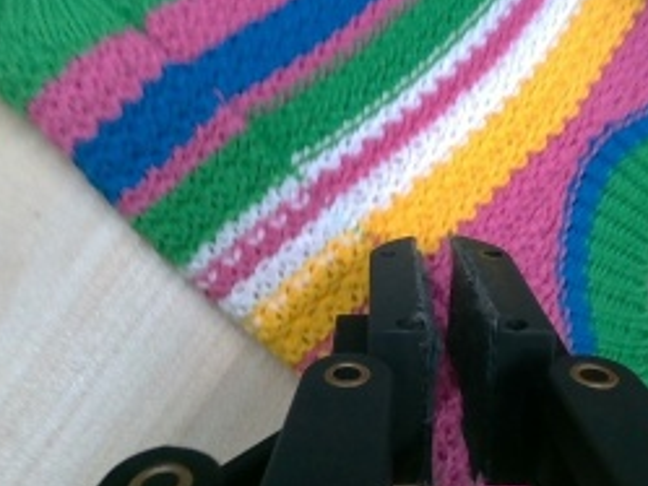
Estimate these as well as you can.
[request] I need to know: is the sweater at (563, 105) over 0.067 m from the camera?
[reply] yep
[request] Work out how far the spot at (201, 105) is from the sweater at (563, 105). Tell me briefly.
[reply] Best guess: 0.078 m.
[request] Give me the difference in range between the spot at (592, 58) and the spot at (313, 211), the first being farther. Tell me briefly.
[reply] About 0.026 m further away.
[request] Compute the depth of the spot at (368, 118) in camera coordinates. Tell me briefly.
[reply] The depth is 0.114 m.
